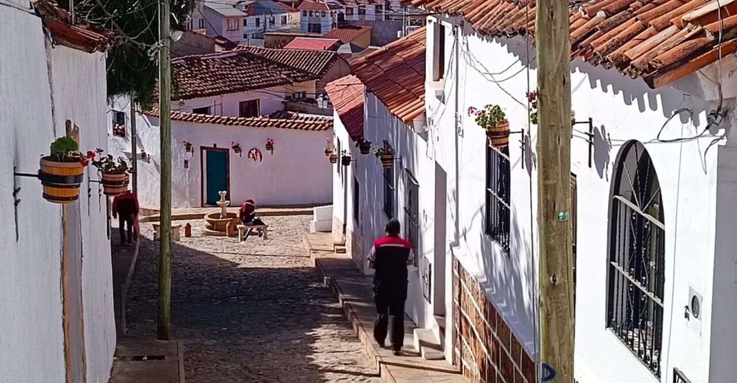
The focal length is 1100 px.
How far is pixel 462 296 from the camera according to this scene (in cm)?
1139

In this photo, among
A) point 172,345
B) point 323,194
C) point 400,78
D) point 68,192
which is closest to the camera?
point 68,192

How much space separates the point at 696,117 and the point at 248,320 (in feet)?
35.5

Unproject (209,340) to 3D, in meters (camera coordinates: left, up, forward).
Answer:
(2.03, -1.90, 14.11)

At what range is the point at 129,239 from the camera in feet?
67.9

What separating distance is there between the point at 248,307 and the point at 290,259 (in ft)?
17.4

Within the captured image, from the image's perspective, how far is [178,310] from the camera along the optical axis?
1641cm

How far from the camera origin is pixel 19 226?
5430 mm

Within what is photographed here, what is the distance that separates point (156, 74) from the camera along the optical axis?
18.9 meters

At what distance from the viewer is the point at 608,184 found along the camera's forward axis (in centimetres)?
680

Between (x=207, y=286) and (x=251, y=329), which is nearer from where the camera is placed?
(x=251, y=329)

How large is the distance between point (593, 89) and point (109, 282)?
22.4 ft

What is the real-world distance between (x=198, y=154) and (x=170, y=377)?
63.0 ft

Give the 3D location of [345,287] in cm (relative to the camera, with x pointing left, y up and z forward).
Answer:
(36, -151, 1728)

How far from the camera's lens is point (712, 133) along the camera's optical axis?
5.10 metres

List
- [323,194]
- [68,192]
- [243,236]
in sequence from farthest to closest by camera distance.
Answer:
1. [323,194]
2. [243,236]
3. [68,192]

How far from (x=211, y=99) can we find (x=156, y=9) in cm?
1550

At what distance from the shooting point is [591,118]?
23.4 feet

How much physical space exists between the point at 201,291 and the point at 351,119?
5268mm

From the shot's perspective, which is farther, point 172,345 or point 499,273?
point 172,345

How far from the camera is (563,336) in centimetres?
500

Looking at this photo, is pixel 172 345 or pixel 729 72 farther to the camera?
pixel 172 345

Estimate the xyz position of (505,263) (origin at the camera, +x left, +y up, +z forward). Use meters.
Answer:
(-1.19, -0.63, 9.62)
